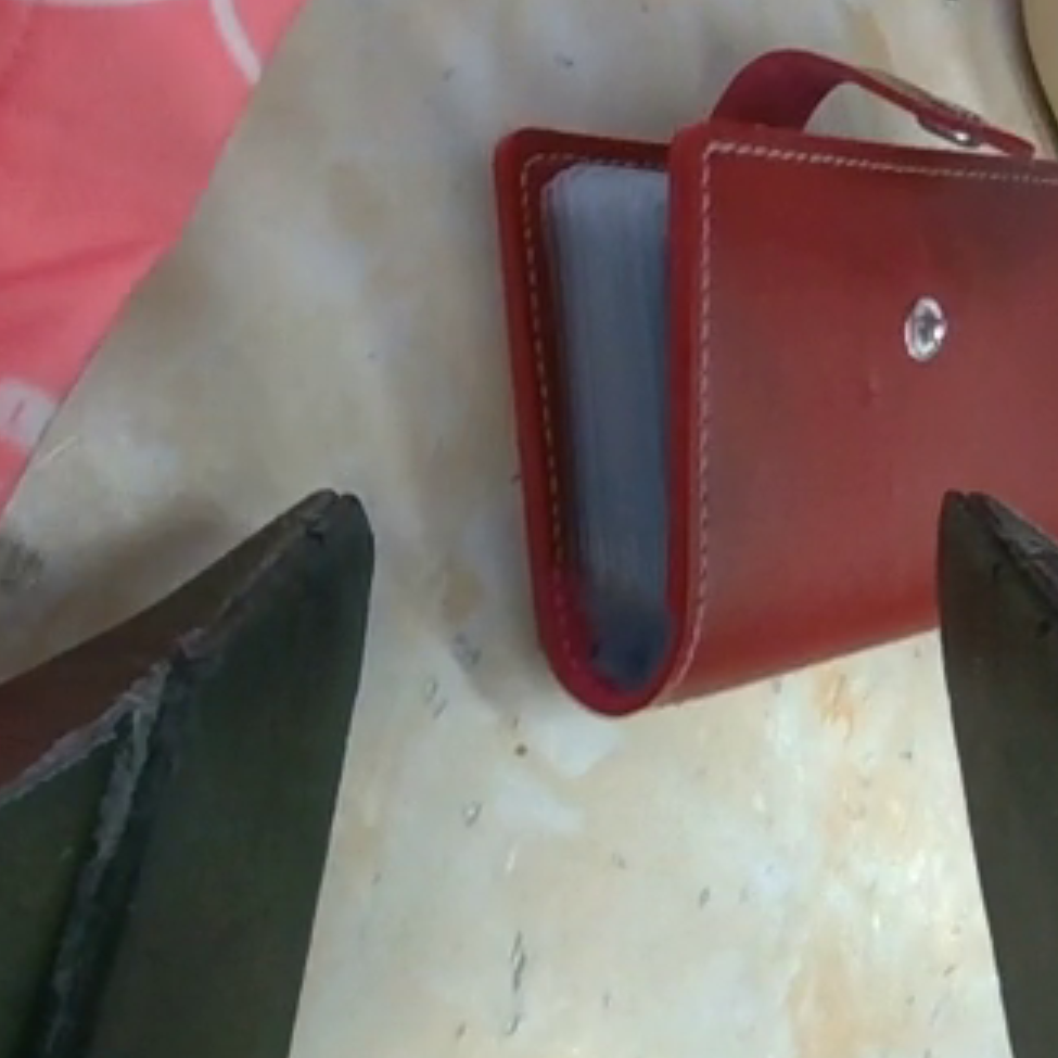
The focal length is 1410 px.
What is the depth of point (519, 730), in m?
0.178
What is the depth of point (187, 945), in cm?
9.1
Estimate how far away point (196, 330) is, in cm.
15.5
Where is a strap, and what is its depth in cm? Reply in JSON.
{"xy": [782, 83], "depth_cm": 21.3}
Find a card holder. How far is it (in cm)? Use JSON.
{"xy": [802, 330], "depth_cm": 17.8}
